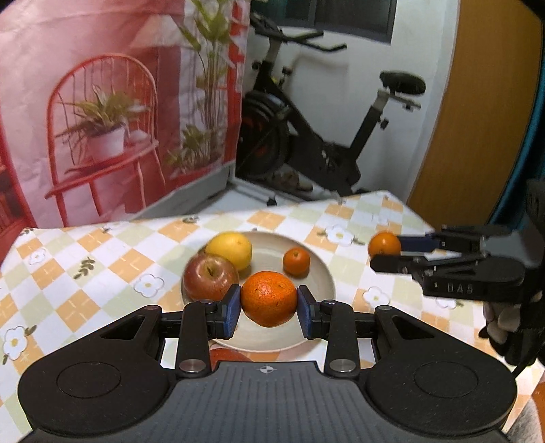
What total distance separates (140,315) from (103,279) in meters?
0.297

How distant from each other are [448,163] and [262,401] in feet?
2.912

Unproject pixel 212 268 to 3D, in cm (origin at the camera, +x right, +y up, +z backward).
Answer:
(-6.1, -4.3, -28.2)

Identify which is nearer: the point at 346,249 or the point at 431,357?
the point at 431,357

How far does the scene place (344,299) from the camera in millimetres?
334

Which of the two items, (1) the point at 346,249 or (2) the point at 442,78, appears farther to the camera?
(2) the point at 442,78

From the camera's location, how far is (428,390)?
0.142 ft

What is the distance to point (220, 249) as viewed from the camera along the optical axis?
31.8 centimetres

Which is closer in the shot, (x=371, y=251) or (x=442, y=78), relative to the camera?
(x=371, y=251)

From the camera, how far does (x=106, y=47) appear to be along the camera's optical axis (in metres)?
0.476

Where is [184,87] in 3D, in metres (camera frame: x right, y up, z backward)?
(-0.315, 0.546, -0.826)

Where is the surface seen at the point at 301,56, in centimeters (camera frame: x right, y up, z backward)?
(19.8, 100.2, -121.3)

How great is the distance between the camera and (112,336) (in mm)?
72

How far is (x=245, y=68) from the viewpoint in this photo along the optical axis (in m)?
1.153

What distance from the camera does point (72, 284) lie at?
0.291 metres

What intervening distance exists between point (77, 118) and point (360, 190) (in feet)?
4.670

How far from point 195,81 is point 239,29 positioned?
34.9 centimetres

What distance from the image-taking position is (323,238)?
437mm

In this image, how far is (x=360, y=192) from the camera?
1.404 meters

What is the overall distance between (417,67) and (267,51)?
78.2 centimetres

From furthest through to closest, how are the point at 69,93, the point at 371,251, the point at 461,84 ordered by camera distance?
1. the point at 461,84
2. the point at 69,93
3. the point at 371,251

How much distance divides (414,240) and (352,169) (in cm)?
101.6

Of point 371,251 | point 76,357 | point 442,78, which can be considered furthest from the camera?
point 442,78
